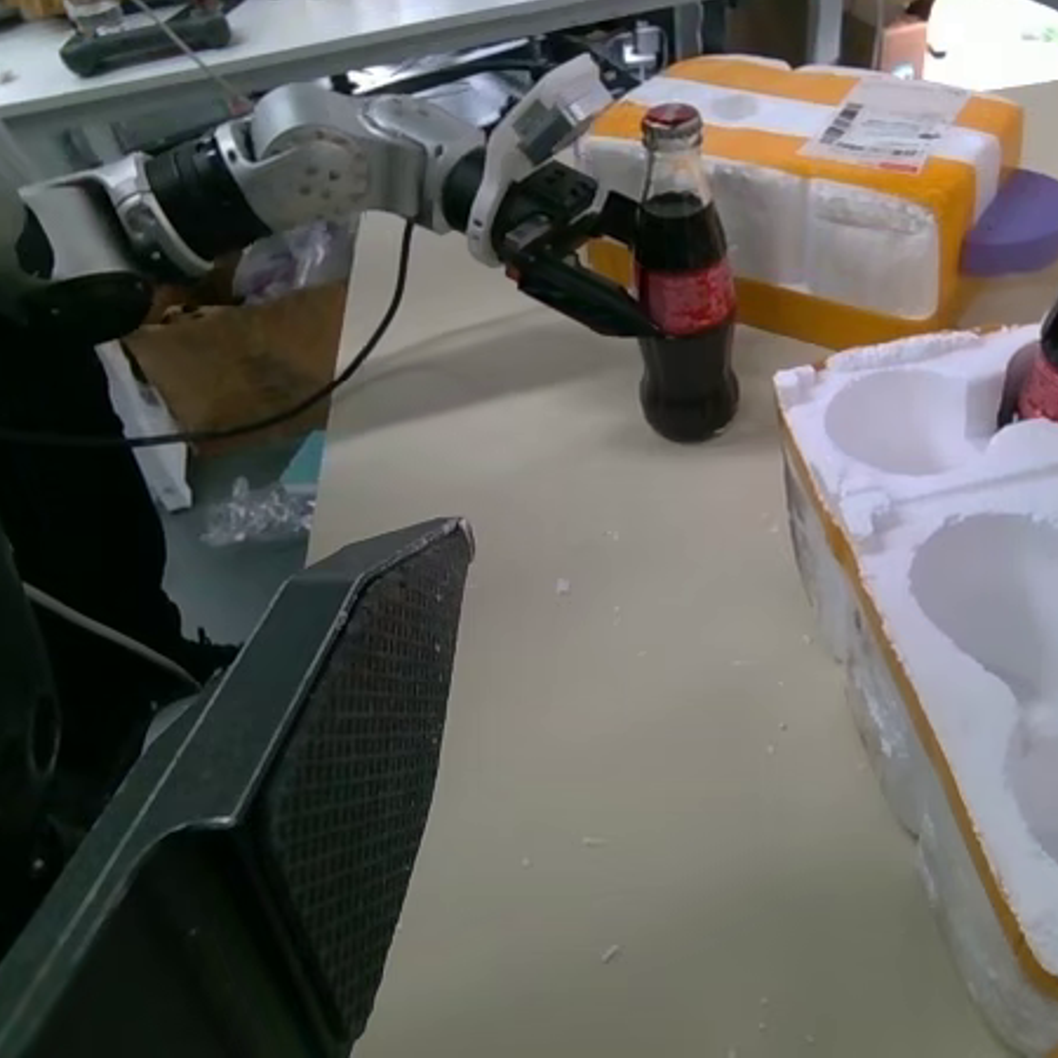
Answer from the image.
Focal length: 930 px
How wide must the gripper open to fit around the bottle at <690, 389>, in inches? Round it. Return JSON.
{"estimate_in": 2}
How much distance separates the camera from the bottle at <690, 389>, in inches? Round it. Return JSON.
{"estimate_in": 20}
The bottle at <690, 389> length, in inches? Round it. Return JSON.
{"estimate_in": 7}
